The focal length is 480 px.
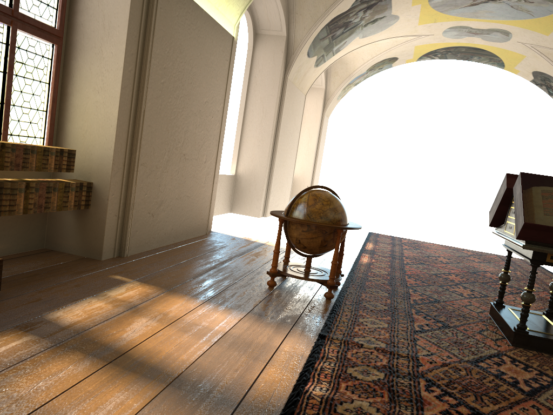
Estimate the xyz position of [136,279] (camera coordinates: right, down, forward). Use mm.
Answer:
(-1710, 763, 5844)

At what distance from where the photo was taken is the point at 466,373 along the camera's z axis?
4.35 m

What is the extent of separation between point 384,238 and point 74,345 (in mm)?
10832

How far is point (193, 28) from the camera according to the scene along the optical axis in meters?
7.72

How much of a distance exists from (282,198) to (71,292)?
38.2 ft

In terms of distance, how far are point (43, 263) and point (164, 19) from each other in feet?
12.3

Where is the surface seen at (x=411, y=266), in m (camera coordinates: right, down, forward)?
(2.73, 0.99, 9.67)

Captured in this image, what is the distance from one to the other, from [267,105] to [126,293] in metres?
9.57

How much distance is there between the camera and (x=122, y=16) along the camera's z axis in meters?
6.16

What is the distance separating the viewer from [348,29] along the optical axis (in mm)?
15056

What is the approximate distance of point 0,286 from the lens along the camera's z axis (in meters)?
4.60

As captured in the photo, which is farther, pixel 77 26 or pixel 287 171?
pixel 287 171

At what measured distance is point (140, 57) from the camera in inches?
258

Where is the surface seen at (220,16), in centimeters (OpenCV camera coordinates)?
(-101, -364, 869)

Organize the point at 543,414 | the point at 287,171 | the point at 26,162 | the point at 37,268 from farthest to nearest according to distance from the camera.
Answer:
the point at 287,171 → the point at 37,268 → the point at 26,162 → the point at 543,414

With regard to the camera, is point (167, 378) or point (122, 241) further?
point (122, 241)

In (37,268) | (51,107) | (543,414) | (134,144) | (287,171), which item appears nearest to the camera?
(543,414)

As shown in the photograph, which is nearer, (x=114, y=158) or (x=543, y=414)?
(x=543, y=414)

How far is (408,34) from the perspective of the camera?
1782 cm

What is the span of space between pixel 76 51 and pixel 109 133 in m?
1.19

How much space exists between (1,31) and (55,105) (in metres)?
1.13

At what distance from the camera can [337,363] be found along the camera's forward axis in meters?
4.14

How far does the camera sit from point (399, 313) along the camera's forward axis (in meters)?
6.04
